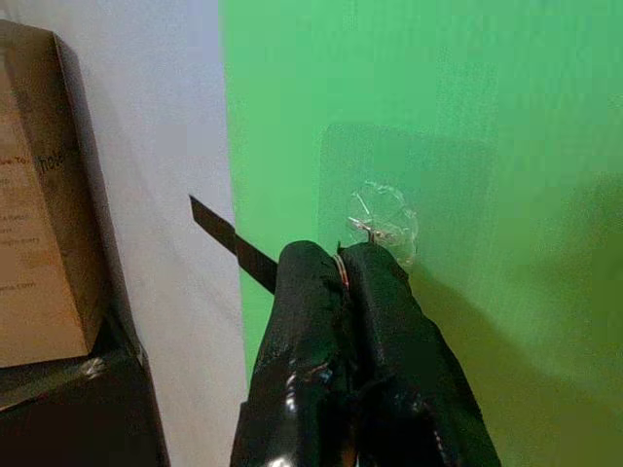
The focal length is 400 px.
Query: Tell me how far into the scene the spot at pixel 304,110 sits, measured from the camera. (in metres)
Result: It's roughly 0.14 m from the lens.
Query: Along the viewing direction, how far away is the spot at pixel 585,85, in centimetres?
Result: That's 7 cm.
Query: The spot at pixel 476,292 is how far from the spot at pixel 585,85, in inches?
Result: Estimated: 2 in.
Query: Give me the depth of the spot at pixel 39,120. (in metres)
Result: Approximately 0.44 m.
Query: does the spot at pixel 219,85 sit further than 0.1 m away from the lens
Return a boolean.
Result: true
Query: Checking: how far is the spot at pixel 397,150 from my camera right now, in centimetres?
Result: The depth is 11 cm.
